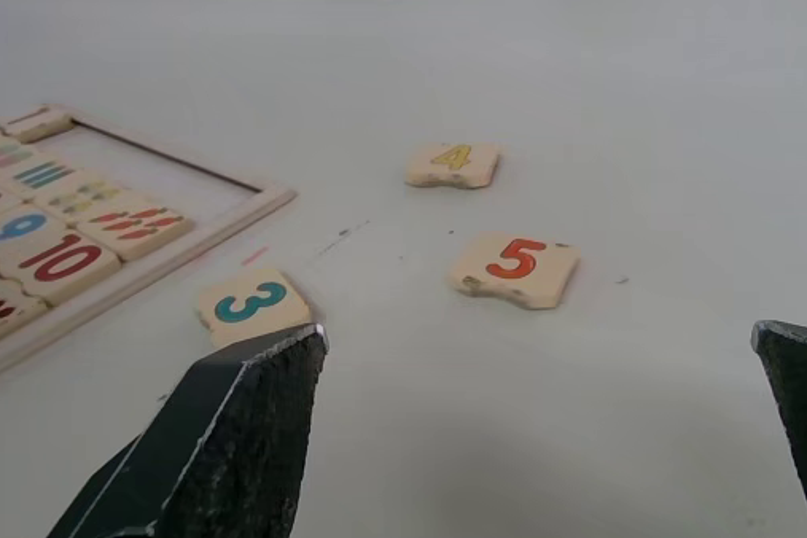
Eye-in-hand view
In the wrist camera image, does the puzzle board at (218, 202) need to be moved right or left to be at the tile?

right

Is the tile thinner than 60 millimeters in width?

Yes.

